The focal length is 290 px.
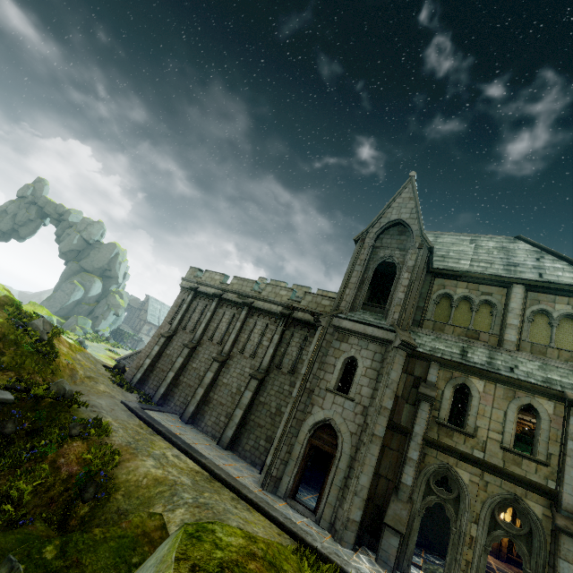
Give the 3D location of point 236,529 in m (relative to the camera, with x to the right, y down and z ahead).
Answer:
(-0.50, 2.43, 2.87)

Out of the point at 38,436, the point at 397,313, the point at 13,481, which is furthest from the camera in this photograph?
the point at 397,313

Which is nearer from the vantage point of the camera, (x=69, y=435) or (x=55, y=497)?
(x=55, y=497)

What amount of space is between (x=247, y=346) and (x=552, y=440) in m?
15.9

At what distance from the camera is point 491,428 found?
11.8m

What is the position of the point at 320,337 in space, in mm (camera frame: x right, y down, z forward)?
(1840, 2701, 15297)

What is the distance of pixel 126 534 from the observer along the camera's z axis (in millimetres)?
6199

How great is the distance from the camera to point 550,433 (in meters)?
11.0

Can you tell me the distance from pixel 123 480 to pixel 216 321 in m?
13.0

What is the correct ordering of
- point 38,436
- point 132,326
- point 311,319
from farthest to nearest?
point 132,326 → point 311,319 → point 38,436

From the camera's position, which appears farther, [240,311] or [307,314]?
[240,311]

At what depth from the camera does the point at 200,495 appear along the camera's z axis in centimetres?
1016

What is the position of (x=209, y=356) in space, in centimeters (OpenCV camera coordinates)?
(-561, 515, 2100)

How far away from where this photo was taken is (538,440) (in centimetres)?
1100

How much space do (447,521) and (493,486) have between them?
497 cm

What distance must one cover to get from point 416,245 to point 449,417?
9899 mm

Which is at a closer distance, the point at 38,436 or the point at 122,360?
the point at 38,436

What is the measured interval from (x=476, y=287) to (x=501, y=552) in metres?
18.3

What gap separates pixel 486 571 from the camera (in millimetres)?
15453

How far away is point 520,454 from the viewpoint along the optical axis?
10.9 m

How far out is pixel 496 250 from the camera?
61.1 ft

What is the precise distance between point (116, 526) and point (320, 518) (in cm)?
877

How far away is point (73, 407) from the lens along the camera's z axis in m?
12.4
